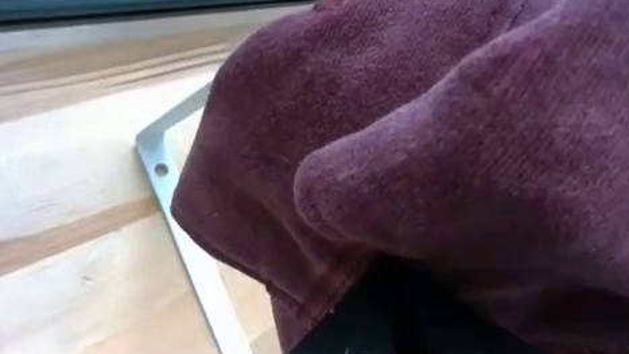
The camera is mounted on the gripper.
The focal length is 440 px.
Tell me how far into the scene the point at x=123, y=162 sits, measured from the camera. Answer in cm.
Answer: 23.3 centimeters or so.
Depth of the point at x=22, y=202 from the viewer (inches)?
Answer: About 7.9 inches from the camera.
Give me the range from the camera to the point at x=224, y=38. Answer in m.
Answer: Maybe 0.292 meters.
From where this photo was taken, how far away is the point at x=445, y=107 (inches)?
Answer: I'd estimate 3.0 inches.
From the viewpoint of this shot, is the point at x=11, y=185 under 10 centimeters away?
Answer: nope
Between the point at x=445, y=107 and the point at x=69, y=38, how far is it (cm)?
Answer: approx 21.7 centimeters
